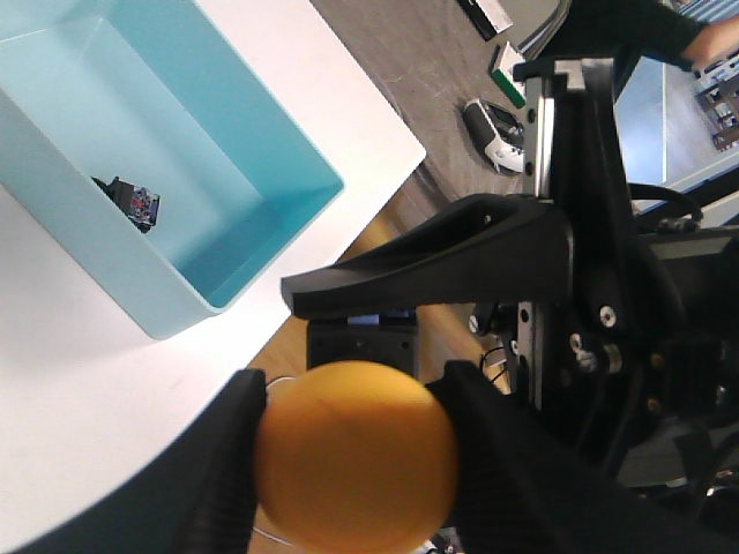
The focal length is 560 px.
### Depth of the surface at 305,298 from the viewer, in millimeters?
About 143 mm.

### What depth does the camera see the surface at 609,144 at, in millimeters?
Around 148 mm.

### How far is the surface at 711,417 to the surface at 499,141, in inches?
The distance is about 38.9 in.

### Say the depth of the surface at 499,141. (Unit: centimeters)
Approximately 108.6 cm.

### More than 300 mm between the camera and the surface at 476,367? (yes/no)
No

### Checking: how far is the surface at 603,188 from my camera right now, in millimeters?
Roughly 150 mm from the viewpoint.

